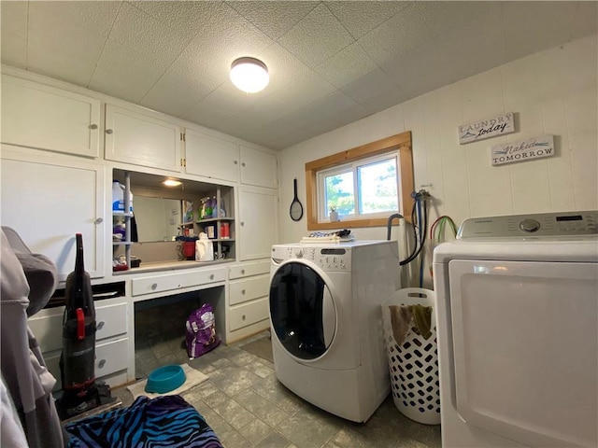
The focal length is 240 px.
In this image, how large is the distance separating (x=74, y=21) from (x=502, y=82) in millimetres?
2547

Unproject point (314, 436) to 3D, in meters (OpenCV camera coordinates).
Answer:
(0.08, 1.11, 1.27)

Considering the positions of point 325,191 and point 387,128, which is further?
point 325,191

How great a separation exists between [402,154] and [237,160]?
169 centimetres

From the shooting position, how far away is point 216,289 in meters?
2.58

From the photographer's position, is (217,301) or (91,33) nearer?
(91,33)

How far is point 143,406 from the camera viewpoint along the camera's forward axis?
4.28 ft

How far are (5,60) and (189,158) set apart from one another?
3.83 ft

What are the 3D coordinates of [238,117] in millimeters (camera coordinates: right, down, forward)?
(-560, -995, 2260)

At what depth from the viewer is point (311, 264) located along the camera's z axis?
1.44 metres

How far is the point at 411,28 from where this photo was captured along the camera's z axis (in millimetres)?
1336

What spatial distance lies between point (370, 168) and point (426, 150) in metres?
0.57

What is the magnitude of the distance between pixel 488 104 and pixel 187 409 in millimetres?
2680

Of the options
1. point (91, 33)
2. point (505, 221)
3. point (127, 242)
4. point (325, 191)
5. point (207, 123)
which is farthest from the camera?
point (325, 191)

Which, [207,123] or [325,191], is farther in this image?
[325,191]

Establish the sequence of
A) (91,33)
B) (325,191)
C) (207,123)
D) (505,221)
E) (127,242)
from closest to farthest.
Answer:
(505,221) < (91,33) < (127,242) < (207,123) < (325,191)

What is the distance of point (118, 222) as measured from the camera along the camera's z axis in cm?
200

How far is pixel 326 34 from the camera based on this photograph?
1.36 meters

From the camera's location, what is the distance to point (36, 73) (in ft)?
5.17

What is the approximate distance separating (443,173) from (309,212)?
136 centimetres

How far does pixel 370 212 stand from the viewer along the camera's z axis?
2400mm

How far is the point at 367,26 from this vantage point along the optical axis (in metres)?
1.32

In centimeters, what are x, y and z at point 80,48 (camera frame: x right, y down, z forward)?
(-125, -101, 139)
